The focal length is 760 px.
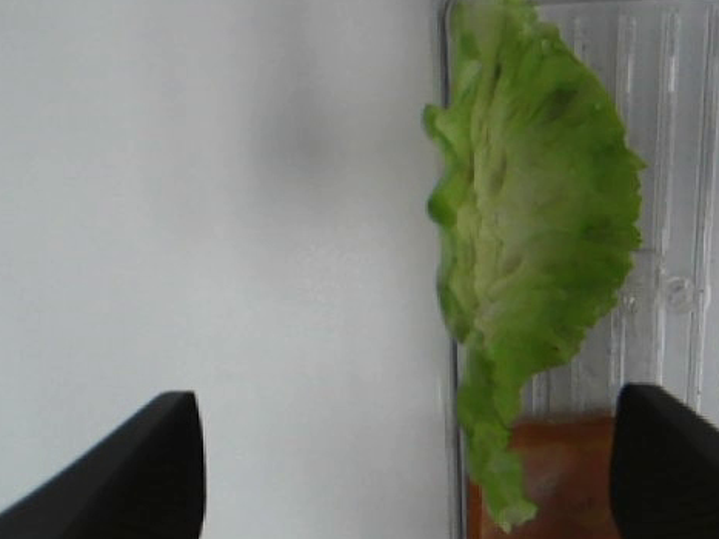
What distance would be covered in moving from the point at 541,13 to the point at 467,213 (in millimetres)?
74

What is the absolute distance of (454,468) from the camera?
22.9cm

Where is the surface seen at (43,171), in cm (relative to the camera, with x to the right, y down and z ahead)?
(-8.4, -2.6, 20.8)

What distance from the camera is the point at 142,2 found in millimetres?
194

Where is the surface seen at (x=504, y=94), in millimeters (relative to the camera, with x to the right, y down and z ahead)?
(35, -42, 181)

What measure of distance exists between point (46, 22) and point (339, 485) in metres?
0.151

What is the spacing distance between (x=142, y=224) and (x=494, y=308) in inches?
3.86

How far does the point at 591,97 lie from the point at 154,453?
0.461 ft

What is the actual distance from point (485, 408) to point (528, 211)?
7.8 cm

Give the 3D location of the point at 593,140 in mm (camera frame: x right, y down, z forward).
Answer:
(61, -33, 193)

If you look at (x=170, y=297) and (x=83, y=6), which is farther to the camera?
(x=170, y=297)

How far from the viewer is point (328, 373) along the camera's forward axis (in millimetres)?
222

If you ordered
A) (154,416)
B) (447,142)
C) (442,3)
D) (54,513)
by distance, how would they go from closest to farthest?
(54,513) → (154,416) → (447,142) → (442,3)

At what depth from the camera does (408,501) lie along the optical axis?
0.233 meters

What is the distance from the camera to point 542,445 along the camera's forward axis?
0.221m

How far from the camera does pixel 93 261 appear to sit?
0.215 metres

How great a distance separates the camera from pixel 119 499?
0.091 metres

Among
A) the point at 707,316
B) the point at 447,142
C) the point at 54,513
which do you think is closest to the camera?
the point at 54,513

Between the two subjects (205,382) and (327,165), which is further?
(205,382)

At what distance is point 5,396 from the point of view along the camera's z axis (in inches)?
9.00

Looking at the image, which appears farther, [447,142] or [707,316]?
[707,316]

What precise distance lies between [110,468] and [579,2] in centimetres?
15.5

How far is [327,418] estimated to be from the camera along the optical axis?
0.742 ft
